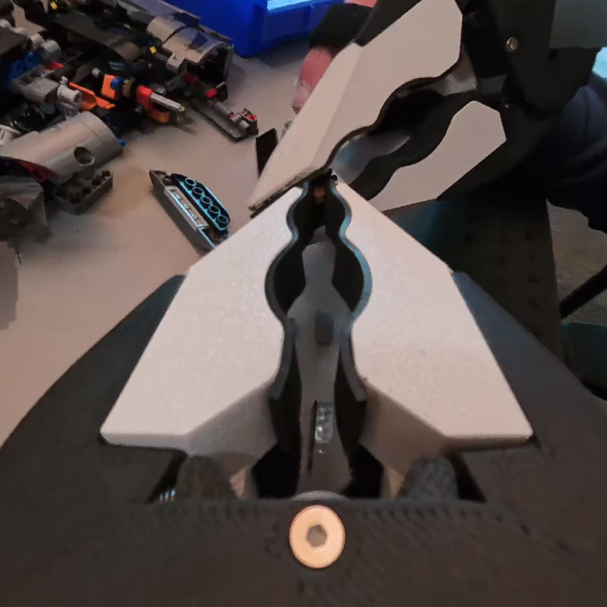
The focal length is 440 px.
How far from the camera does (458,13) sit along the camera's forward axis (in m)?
0.139

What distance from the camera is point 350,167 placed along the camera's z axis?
191mm

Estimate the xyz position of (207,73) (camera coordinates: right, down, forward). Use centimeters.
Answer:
(-7.1, -17.3, 30.6)

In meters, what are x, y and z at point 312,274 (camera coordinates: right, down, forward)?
(0.006, -0.019, 0.250)

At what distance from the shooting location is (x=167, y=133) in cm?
27.6

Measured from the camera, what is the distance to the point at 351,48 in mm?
133

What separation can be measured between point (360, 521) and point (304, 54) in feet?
1.394

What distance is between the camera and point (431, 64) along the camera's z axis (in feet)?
0.466

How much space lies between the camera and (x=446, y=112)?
155 mm

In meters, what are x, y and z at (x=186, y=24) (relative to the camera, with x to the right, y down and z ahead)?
(-0.080, -0.193, 0.277)

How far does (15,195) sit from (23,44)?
0.086 meters

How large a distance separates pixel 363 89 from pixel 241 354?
10.4 cm

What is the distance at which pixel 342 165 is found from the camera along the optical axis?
0.631ft

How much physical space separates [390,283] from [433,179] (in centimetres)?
8.7

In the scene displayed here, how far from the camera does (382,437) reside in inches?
2.87

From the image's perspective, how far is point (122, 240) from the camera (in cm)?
22.5
